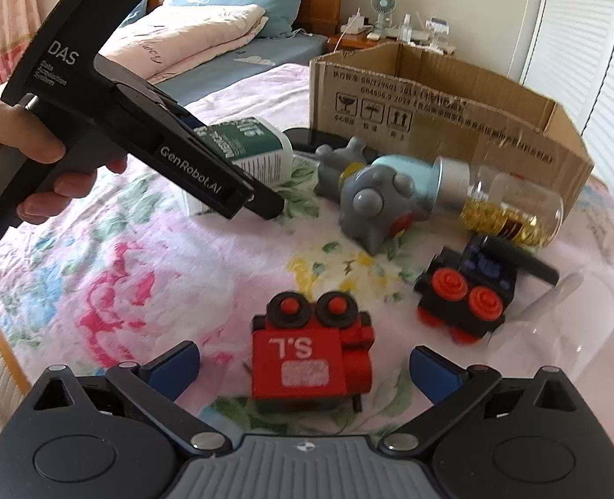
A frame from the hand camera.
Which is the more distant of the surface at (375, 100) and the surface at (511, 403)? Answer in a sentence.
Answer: The surface at (375, 100) is farther.
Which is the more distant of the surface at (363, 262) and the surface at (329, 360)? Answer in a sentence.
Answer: The surface at (363, 262) is farther.
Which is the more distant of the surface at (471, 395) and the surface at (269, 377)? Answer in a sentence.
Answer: The surface at (269, 377) is farther.
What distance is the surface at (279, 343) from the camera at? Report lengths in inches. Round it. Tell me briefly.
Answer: Looks like 5 inches.
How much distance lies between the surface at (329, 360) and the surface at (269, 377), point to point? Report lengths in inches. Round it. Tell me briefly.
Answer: Looks like 1 inch.
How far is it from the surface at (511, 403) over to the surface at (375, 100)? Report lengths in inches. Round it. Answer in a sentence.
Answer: It's about 10 inches.
